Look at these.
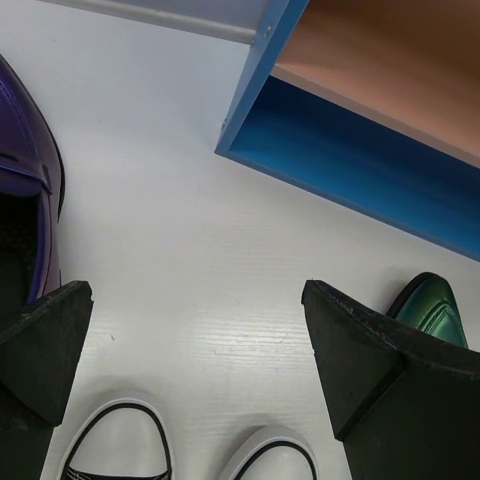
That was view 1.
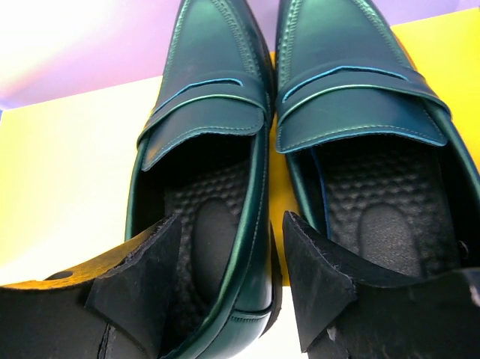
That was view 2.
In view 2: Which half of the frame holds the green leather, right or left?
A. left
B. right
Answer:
B.
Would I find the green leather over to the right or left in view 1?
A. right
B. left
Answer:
A.
